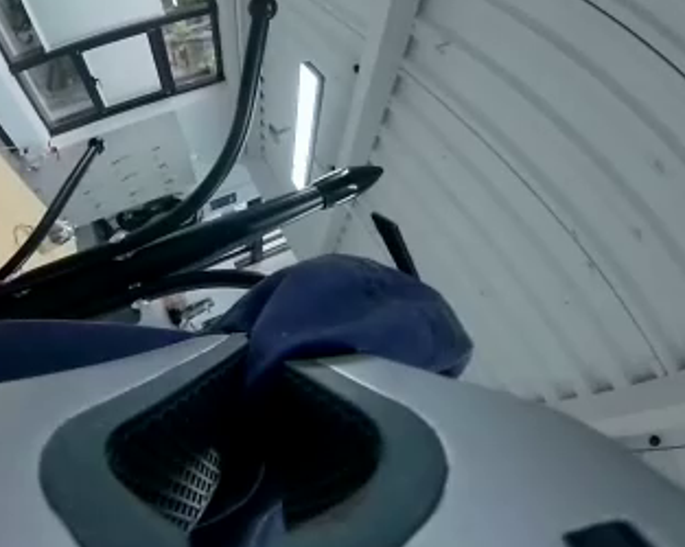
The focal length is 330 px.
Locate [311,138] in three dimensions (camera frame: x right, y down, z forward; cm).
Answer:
(-17.5, -85.5, 200.0)

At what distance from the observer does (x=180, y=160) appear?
314.7 cm

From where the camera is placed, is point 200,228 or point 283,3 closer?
point 200,228

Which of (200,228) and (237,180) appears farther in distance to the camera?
(237,180)

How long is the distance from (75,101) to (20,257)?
3.79 metres

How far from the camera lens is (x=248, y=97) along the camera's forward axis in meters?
0.20

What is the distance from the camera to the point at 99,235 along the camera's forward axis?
3.60m

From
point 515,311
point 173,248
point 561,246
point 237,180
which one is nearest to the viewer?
point 173,248

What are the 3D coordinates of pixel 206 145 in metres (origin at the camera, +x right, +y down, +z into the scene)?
(-1.748, -1.637, 3.823)

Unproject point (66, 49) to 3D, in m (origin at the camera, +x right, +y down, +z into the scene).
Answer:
(-2.487, -1.958, 1.859)

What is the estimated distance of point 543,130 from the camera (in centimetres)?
116.2

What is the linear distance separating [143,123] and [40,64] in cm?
124.0

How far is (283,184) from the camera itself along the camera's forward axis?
396.6cm

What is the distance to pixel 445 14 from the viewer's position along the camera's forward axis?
116.0 cm

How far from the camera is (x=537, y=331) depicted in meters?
1.70

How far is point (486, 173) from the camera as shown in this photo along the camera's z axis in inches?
59.30

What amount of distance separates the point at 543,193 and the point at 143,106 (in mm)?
3744

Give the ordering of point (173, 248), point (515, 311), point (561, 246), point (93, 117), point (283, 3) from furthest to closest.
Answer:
point (93, 117) → point (283, 3) → point (515, 311) → point (561, 246) → point (173, 248)

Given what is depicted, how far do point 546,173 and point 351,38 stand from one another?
53.21 inches

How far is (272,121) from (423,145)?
2316 mm

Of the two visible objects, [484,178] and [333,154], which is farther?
[333,154]

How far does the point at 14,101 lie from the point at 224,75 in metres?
2.31

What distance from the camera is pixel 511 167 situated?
138.0cm
